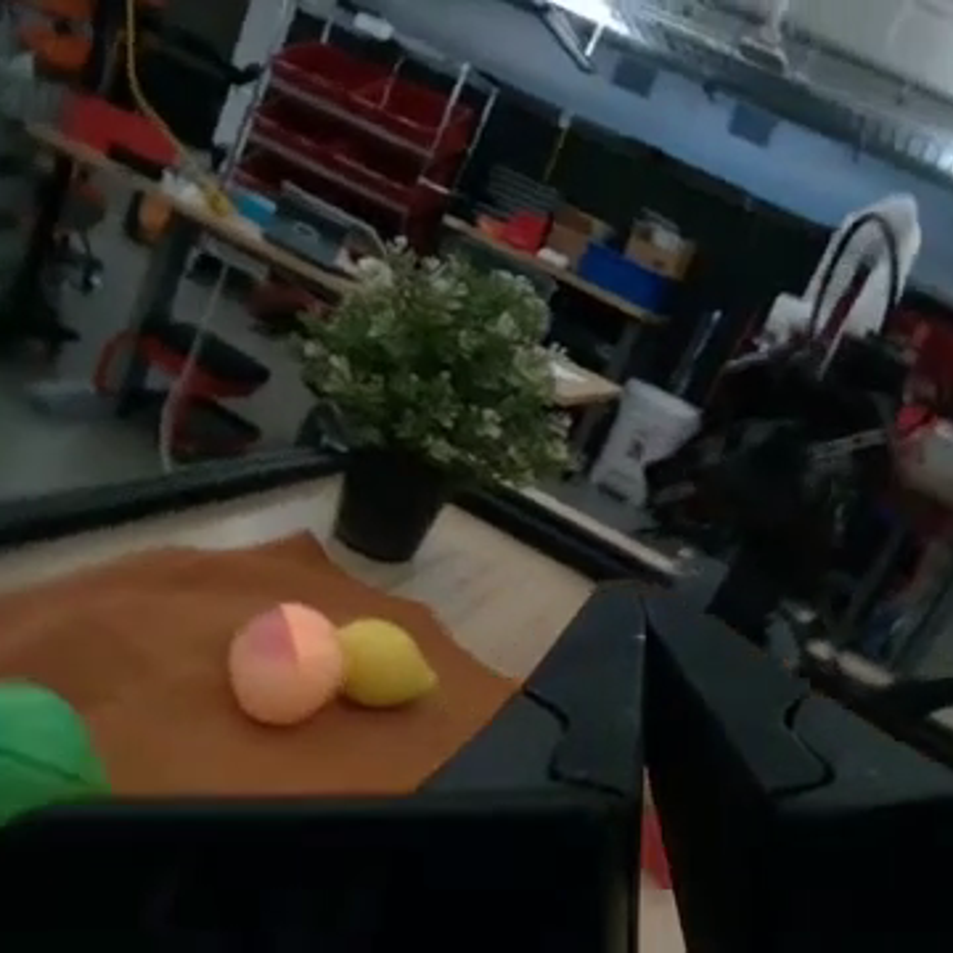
Gripper-to-green fruit at x=1, y=758 alignment offset, please.
A: right 184 mm, up 114 mm
B: right 184 mm, down 114 mm
C: left 184 mm, up 114 mm
D: left 184 mm, down 114 mm
-> D
the lemon less than 200 mm from the end effector fingertips
A: Yes
B: No
-> B
The green fruit at x=1, y=758 is how far from the camera?
A: 263 mm
B: 170 mm
C: 110 mm
-> A
